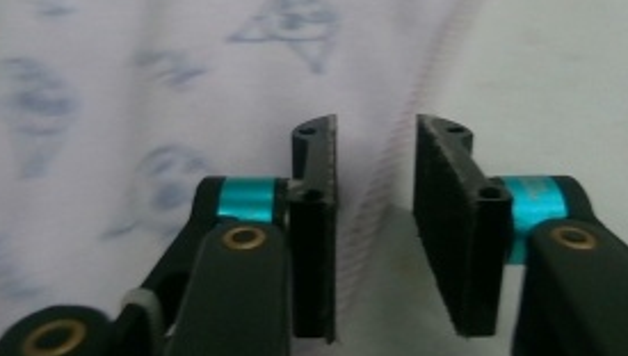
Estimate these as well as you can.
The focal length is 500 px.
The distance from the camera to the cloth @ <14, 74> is thirteen centimetres.
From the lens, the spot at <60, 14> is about fourteen centimetres away.
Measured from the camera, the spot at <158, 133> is twelve centimetres away.
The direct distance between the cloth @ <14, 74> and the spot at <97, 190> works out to five centimetres.
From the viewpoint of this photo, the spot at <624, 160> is twelve centimetres away.
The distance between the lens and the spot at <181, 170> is twelve centimetres.
